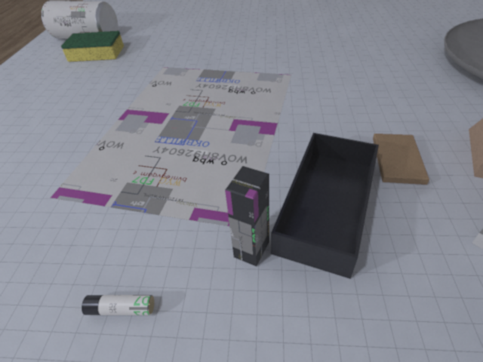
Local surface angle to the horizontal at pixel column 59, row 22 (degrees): 77 deg
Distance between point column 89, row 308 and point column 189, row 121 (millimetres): 255 millimeters
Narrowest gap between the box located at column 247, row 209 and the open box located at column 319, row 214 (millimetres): 5 millimeters
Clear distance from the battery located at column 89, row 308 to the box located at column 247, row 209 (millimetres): 70 millimeters
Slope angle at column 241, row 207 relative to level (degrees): 90 deg
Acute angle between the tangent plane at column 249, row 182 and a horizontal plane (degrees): 0 deg
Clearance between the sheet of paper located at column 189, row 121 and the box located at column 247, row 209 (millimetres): 6 millimeters
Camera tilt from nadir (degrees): 46 deg
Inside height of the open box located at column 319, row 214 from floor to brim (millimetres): 27 millimeters
